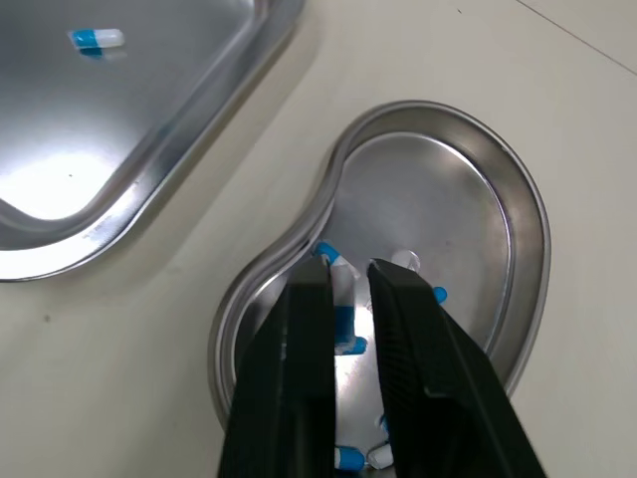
Judging by eye, pixel <261, 42> is 180 millimetres from the camera.
A string stretched from pixel <429, 107> to pixel <94, 35> would measure 162 millimetres.
Pixel <88, 376> lies at roughly 146 millimetres from the camera.
Along the camera's viewing axis, pixel <283, 29> is 180 millimetres out.
